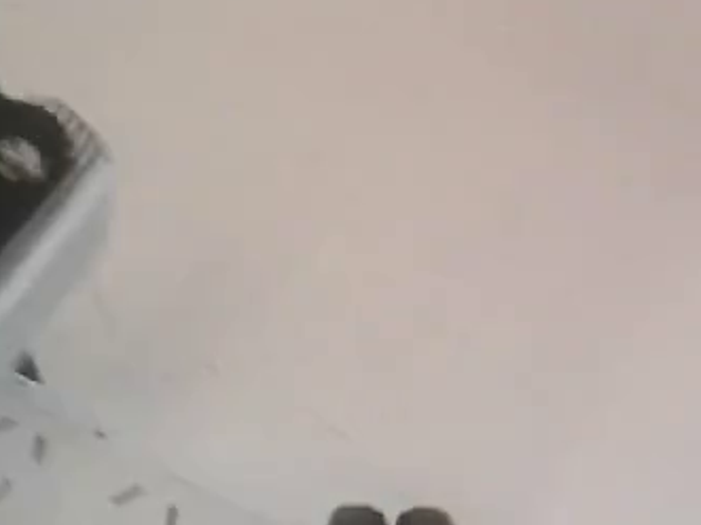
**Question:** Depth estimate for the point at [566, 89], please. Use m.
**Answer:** Depth: 0.387m.

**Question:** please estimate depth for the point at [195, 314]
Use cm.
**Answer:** About 32.8cm.

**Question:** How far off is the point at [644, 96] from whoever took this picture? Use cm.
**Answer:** 38.3cm, roughly.

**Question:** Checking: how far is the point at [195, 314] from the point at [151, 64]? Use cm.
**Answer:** Straight line: 11.9cm.

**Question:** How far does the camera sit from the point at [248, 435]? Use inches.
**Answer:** 11.8in or so.

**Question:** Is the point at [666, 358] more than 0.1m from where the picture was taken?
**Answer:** Yes.

